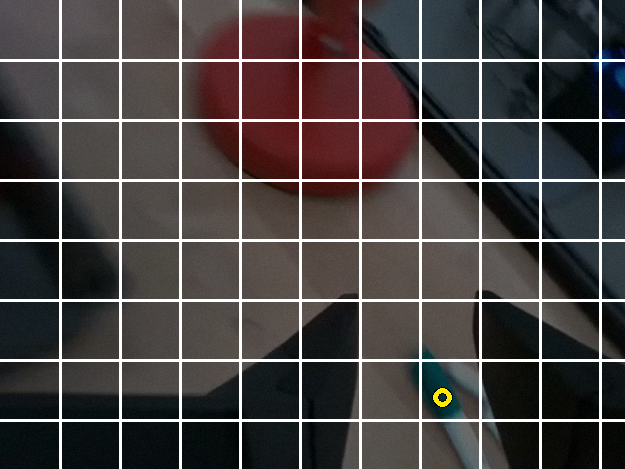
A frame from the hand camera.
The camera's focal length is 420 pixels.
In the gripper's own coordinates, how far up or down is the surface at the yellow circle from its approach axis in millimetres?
down by 104

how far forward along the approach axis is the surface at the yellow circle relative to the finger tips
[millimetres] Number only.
85

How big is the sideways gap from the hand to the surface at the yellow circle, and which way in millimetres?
right by 27

